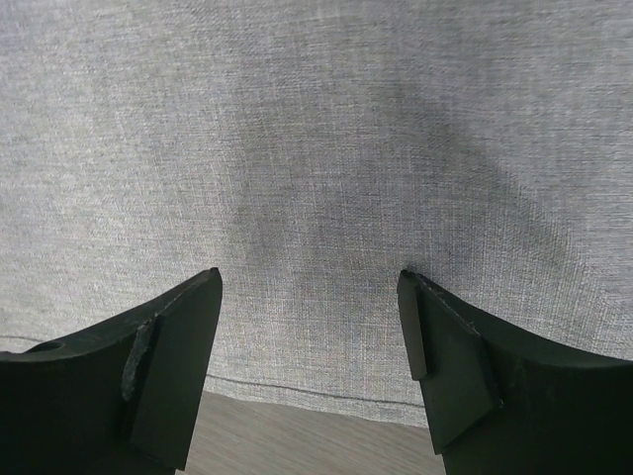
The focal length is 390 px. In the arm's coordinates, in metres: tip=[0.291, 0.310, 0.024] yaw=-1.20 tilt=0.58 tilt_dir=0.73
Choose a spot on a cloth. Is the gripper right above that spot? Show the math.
Cloth: pixel (313, 148)
Going straight down, the gripper lands at: (316, 273)
Error right in the picture ≈ -0.001 m
Error up in the picture ≈ 0.050 m
Picture right, in the arm's axes = (cos(yaw), sin(yaw)) = (cos(-1.20), sin(-1.20)) = (0.362, -0.932)
Picture up, in the arm's axes = (-sin(yaw), cos(yaw)) = (0.932, 0.362)
Move = error right * picture right + error up * picture up = -0.001 * (0.362, -0.932) + 0.050 * (0.932, 0.362) = (0.046, 0.019) m
New position = tip + move = (0.291, 0.310) + (0.046, 0.019) = (0.337, 0.329) m
Distance to move = sqrt(0.046^2 + 0.019^2) = 0.050 m
Lined up (within 0.02 m)? 0.050 >= 0.02, so no
